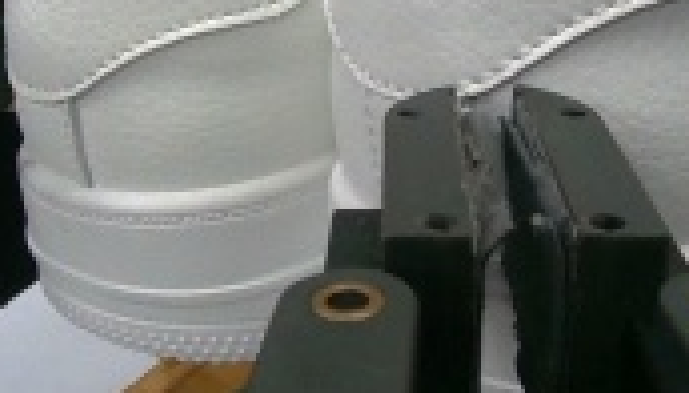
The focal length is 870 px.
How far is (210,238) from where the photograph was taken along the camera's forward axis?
0.557 feet

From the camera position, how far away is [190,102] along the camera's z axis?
161mm

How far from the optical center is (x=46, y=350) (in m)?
0.519

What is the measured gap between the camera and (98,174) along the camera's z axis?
0.169m

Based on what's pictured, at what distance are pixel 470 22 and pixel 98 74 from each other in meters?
0.086

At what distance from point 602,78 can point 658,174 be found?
0.012 m

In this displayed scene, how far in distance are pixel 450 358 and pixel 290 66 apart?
3.86 inches

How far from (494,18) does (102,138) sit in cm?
9.3

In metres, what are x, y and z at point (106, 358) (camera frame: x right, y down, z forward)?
(-0.130, 0.088, 0.501)

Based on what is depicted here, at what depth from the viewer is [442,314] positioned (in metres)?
0.074

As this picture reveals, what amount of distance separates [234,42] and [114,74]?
2.3 centimetres

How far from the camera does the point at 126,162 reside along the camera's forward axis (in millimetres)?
166

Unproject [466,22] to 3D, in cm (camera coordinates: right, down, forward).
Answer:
(1.4, -2.0, 9.9)

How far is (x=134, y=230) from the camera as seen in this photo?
0.557 ft

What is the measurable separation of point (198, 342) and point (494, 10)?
10.6 cm

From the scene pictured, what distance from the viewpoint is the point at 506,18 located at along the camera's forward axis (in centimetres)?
9.6

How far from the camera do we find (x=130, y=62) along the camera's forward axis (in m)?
0.160

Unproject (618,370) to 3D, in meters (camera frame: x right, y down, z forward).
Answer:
(0.024, 0.015, 0.075)
